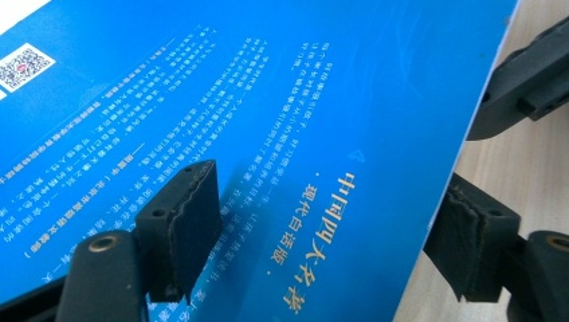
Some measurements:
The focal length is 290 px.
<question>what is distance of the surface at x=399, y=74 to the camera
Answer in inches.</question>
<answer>approx. 3.6 inches</answer>
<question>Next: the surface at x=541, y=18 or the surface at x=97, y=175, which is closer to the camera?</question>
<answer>the surface at x=97, y=175</answer>
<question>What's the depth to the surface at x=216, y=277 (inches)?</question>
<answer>approx. 3.3 inches</answer>
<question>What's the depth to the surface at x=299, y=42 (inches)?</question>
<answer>approx. 4.7 inches</answer>
